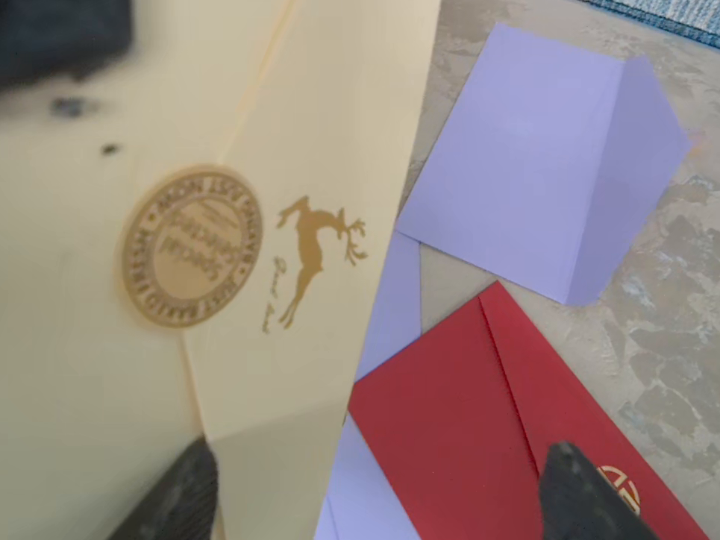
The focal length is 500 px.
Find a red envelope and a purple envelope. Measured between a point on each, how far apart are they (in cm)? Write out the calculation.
Red envelope: pixel (467, 404), depth ≈ 26.5 cm
Purple envelope: pixel (562, 147), depth ≈ 36.6 cm
Gap in the image plane ≈ 16.1 cm
Depth gap = 36.6 - 26.5 = 10.1 cm
Distance = sqrt(gap in the image plane^2 + depth gap^2) = sqrt(16.1^2 + 10.1^2) = 19.0 cm
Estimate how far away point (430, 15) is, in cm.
11.4
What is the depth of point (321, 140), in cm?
9.5
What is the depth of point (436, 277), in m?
0.307
